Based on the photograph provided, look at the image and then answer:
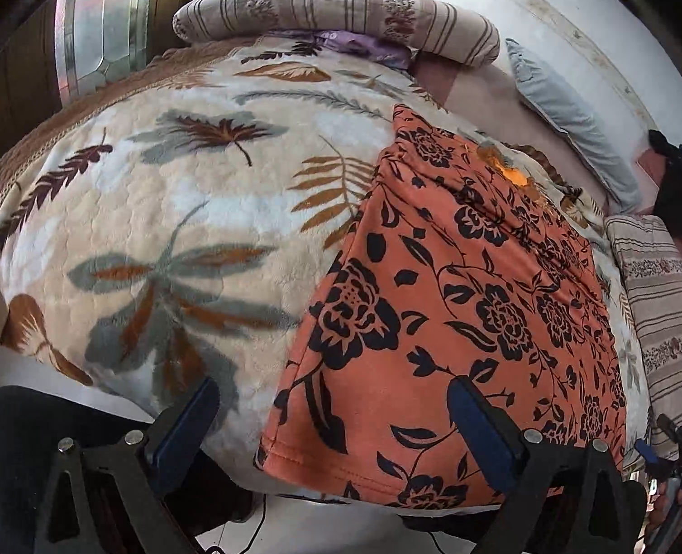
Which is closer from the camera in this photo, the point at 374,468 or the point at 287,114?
the point at 374,468

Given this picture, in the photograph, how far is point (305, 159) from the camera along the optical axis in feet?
0.80

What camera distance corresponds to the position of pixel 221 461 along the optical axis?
0.393ft

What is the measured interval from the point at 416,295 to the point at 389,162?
0.493ft

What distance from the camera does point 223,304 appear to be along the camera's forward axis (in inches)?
5.77

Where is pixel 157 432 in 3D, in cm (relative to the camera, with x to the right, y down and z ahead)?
(-5.6, 4.6, 6.1)

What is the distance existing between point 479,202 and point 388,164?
4.58 inches

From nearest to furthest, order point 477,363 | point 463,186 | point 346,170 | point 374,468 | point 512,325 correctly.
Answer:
point 374,468 → point 477,363 → point 512,325 → point 346,170 → point 463,186

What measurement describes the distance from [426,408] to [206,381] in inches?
4.86

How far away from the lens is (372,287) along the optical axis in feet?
0.57

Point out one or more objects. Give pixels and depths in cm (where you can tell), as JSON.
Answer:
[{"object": "grey pillow", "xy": [573, 119]}, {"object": "striped cushion", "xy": [659, 314]}, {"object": "leaf-patterned blanket", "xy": [161, 223], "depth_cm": 15.9}, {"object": "striped bolster", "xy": [333, 20]}]

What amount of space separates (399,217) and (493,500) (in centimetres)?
23.3

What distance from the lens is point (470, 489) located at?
129 millimetres

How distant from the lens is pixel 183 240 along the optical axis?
6.25 inches

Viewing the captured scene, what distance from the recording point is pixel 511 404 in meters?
0.16

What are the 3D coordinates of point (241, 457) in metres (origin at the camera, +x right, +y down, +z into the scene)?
(-0.054, 0.098, 0.122)

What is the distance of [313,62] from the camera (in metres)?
0.46

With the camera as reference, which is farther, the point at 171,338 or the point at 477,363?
the point at 477,363
